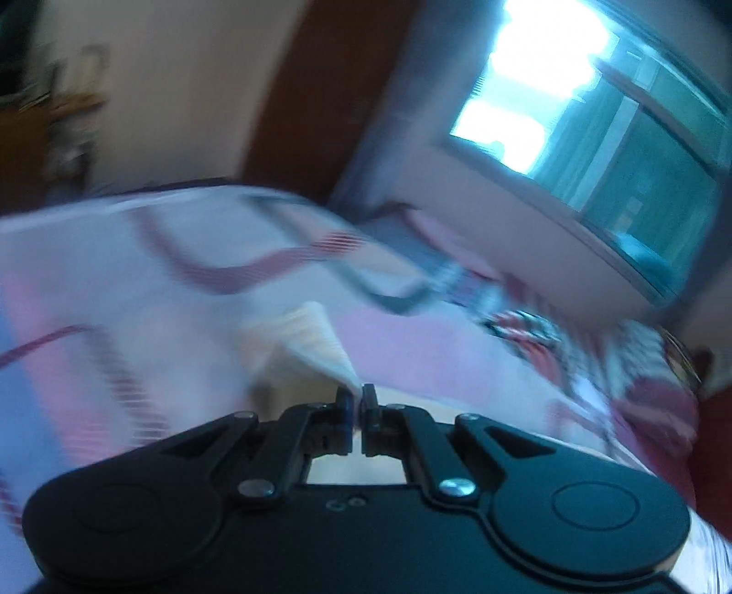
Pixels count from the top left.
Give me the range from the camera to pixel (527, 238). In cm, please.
Approximately 165.9 cm.

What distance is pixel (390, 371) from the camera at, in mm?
284 mm from the camera.

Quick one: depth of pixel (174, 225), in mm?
It's 282 mm away.

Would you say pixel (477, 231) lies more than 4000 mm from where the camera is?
nope

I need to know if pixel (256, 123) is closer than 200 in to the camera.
yep

